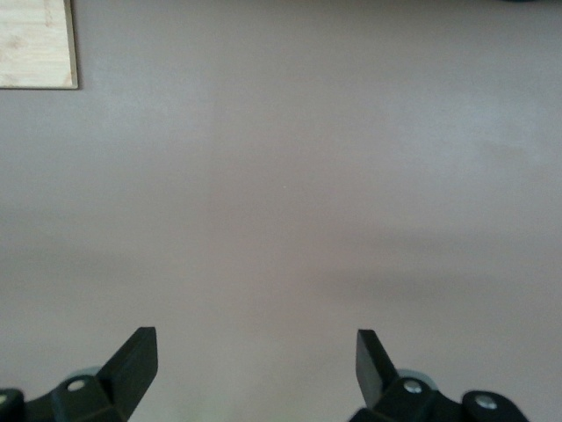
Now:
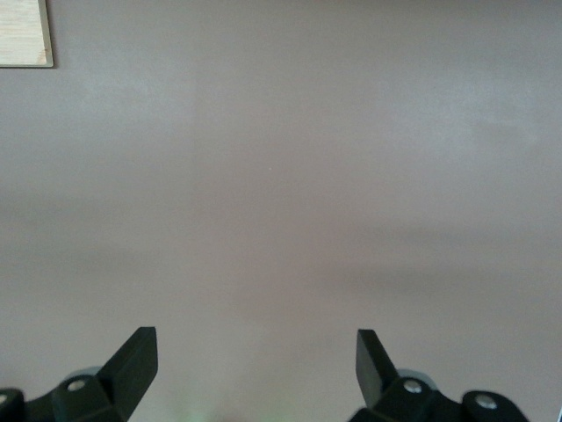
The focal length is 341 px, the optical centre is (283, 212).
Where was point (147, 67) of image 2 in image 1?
[167, 89]
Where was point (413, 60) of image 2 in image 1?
[422, 84]
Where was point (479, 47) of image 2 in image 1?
[485, 73]
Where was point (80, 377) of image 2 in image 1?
on the gripper
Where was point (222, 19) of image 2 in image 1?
[241, 45]
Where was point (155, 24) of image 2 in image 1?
[177, 48]
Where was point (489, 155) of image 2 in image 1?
[495, 175]
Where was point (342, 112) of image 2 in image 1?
[354, 133]
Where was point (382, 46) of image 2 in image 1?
[393, 71]
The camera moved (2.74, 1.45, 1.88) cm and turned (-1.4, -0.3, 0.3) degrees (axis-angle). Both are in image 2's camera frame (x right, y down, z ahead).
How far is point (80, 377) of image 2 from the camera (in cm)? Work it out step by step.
Match in image 1: it moves with the camera, so can't triangulate
Depth ≈ 14.0 cm
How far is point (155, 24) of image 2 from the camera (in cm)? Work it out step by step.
Match in image 1: (177, 48)
Lens distortion: small
Corrected for the turn = (177, 48) rotated by (1.4, 0.3, -0.3) degrees = (177, 38)
Disparity in x = 177 - 155 = 22 px
Pixels from centre = 177 - 283 = -106 px
Depth = (focal length × move right - pixels from centre × move ahead) / disparity = (341 × 2.74 - (-106) × 1.88) / 22 = (934.34 - (-199.28)) / 22 = 1133.62 / 22 = 51.5 cm
